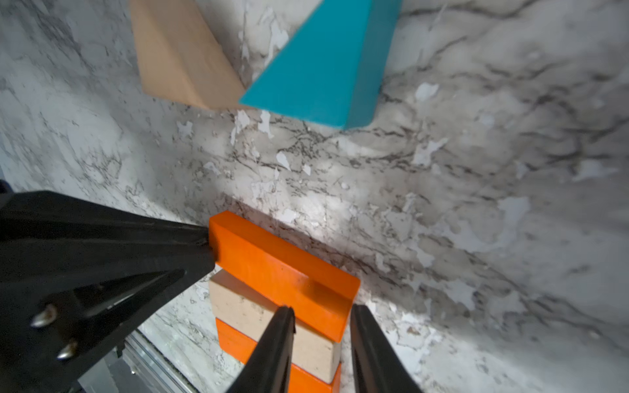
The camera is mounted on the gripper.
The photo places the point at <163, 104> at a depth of 137 mm.
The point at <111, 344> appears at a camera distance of 103 mm.
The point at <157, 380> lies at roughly 290 mm from the camera.
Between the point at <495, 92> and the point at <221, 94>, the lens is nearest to the point at <495, 92>.
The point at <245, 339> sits 143 mm from the camera.
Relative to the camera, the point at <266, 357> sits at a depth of 68 mm.
